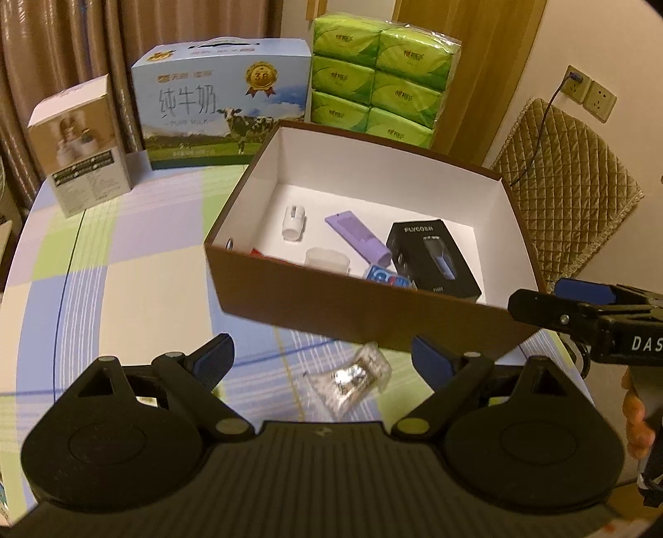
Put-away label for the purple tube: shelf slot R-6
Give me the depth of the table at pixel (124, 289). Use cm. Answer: 33.2cm.
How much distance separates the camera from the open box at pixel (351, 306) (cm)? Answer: 27.4cm.
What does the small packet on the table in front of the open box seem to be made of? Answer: It seems to be made of clear, crinkly plastic.
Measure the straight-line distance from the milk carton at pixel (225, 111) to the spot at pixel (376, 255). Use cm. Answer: 31.5cm.
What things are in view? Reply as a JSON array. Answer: ["open box", "purple tube", "small black box", "small white object", "clear plastic packet", "milk carton", "green tissue packs", "checked tablecloth", "curtain", "wall sockets", "gripper"]
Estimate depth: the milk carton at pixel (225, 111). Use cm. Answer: 42.0cm.
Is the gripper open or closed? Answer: The gripper is open, with its two fingers held apart.
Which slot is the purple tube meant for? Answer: The purple tube is meant for shelf slot R-6.
